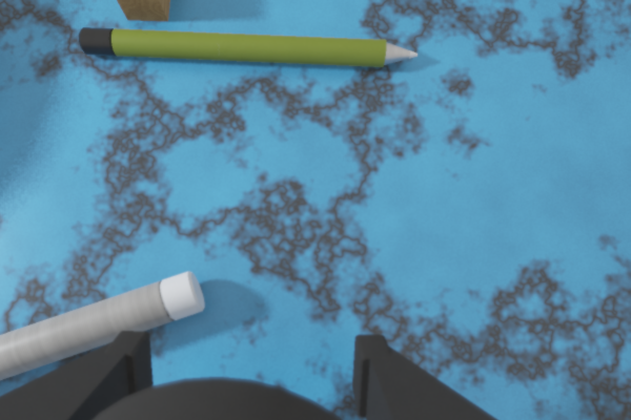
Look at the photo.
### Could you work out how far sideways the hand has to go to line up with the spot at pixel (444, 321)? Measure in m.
right 0.073 m

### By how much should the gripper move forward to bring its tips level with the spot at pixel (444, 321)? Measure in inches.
1.6 in

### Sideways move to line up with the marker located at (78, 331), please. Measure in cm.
left 6.6 cm

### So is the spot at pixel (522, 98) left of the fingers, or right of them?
right

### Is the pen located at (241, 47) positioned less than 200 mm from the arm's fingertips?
yes

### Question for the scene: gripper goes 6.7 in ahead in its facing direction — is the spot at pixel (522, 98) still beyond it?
no

